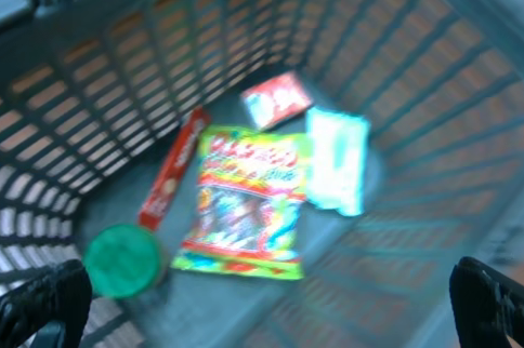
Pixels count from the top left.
Tell me how far into the scene the colourful snack packet located at [275, 99] sits, measured from the camera. (in mm) Format: JSON
=> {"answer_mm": 440}
